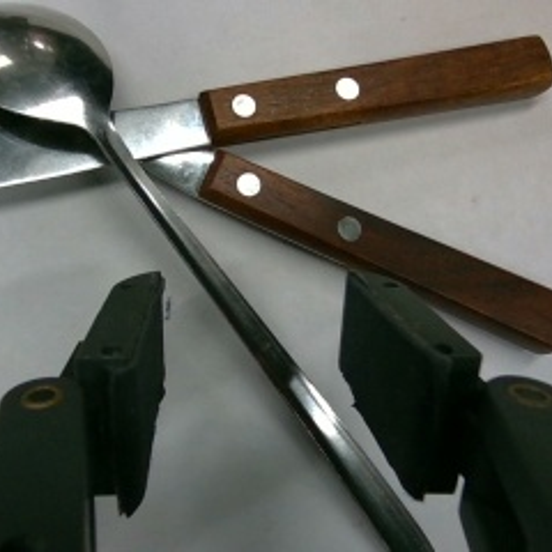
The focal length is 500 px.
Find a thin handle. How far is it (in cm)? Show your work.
Location: (500, 72)
Opposite edges: (373, 64), (382, 119)
Span in the image = sqrt((382 - 373)^2 + (119 - 64)^2) = 56 px
Actual span ≈ 1.4 cm
Distance = focal length * actual span / span in the image = 500 * 1.4 / 56 = 12.5 cm
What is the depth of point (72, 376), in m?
0.072
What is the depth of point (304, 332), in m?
0.125
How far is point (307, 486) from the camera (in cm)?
11.9
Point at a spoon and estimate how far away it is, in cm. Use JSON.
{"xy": [21, 56], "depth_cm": 11.6}
